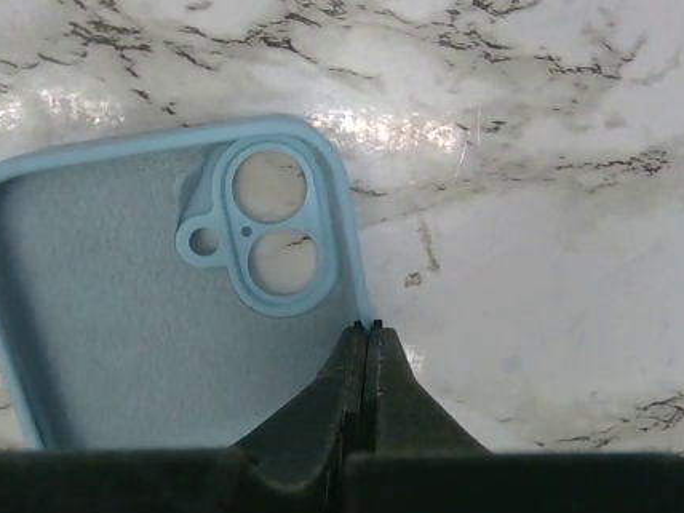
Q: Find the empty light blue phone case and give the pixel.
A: (x=123, y=306)
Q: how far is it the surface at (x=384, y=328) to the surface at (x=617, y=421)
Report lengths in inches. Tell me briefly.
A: About 3.3 inches, straight-line.
